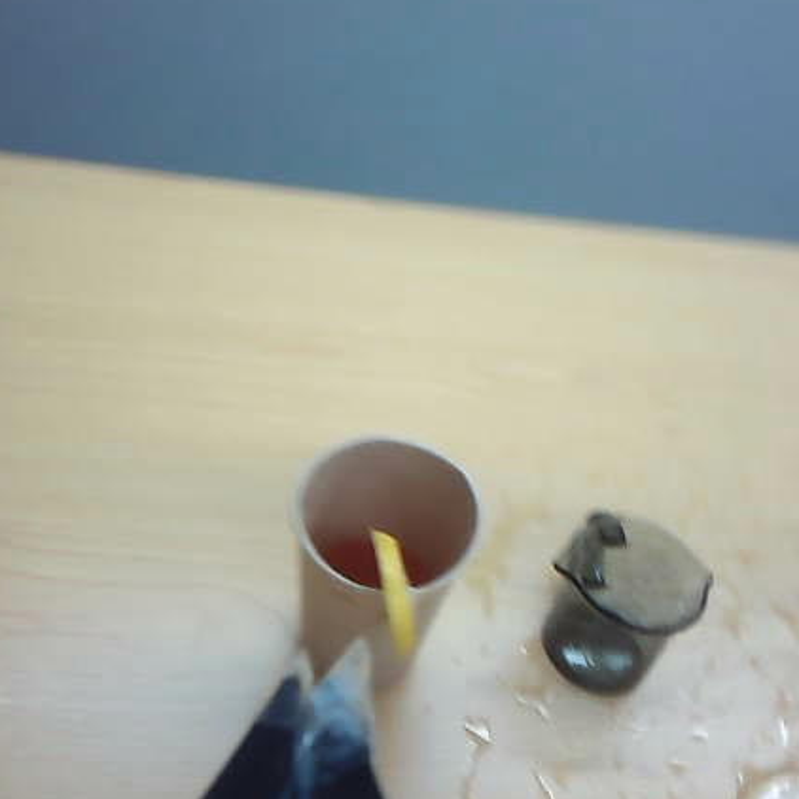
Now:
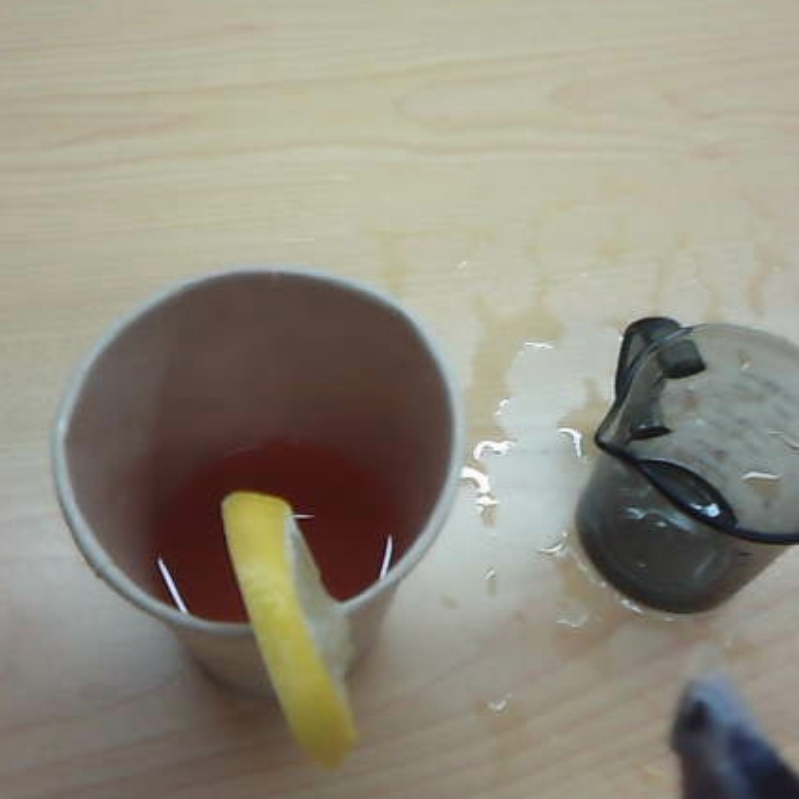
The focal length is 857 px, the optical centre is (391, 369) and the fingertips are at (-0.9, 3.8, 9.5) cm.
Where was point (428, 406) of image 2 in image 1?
[464, 521]
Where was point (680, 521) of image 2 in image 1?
[597, 620]
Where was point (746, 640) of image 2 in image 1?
[636, 719]
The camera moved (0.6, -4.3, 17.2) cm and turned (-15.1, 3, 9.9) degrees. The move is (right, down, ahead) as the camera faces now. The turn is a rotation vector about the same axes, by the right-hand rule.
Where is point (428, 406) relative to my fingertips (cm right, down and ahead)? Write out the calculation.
Match in image 1: (464, 521)
Lens distortion: small
Corrected for the turn = (464, 521) rotated by (15.1, -3, -9.9) degrees = (424, 284)
Disparity in y = 284 - 406 = -122 px
Pixels from centre = 284 - 369 = -85 px
Depth = (focal length × move down - pixels from centre × move ahead) / disparity = (857 × (-4.3) - (-85) × 17.2) / (-122) = (-3685.1 - (-1462)) / (-122) = -2223.1 / (-122) = 18.2 cm
Right of the camera = (x - centre x) × depth / focal length = (428 - 391) × 18.2 / 857 = 0.8 cm
Down from the camera = (y - centre y) × depth / focal length = (406 - 369) × 18.2 / 857 = 0.8 cm
From the fingertips = (right, down, depth) - fingertips = (0.8, 0.8, 18.2) - (-0.9, 3.8, 9.5) = (1.7, -3.0, 8.7) cm
Would the fingertips close on that exact spot? no
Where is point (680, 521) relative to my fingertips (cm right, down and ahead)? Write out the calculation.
Match in image 1: (597, 620)
Lens distortion: small
Corrected for the turn = (597, 620) rotated by (15.1, -3, -9.9) degrees = (563, 354)
Disparity in y = 354 - 521 = -167 px
Pixels from centre = 354 - 369 = -15 px
Depth = (focal length × move down - pixels from centre × move ahead) / disparity = (857 × (-4.3) - (-15) × 17.2) / (-167) = (-3685.1 - (-258)) / (-167) = -3427.1 / (-167) = 20.5 cm
Right of the camera = (x - centre x) × depth / focal length = (680 - 391) × 20.5 / 857 = 6.9 cm
Down from the camera = (y - centre y) × depth / focal length = (521 - 369) × 20.5 / 857 = 3.6 cm
From the fingertips = (right, down, depth) - fingertips = (6.9, 3.6, 20.5) - (-0.9, 3.8, 9.5) = (7.8, -0.2, 11.0) cm
Would the fingertips close on that exact spot? no
